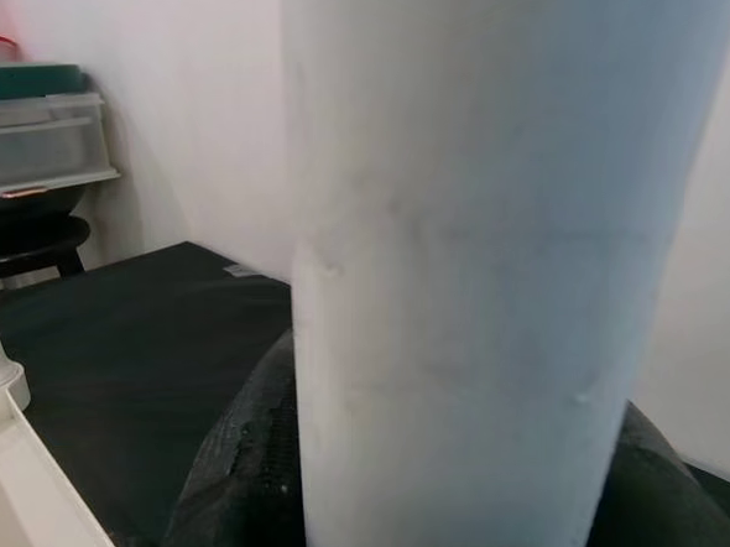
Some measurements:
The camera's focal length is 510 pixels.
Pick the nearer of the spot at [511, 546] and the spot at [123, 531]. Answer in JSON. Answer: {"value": "spot at [511, 546]"}
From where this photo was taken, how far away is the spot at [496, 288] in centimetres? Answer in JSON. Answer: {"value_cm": 5.1}
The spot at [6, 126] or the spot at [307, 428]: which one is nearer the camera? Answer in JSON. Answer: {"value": "spot at [307, 428]"}
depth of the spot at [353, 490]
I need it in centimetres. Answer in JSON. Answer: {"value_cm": 5.6}
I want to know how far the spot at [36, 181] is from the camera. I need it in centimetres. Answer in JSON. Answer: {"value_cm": 96.4}
